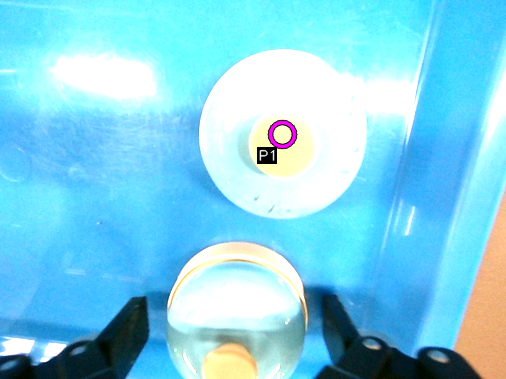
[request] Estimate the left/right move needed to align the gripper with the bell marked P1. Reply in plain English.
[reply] 0.7 inches right or so.
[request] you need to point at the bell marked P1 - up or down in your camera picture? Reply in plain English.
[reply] Up from the camera's view.
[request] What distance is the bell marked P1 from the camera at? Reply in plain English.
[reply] Approximately 3.5 inches.
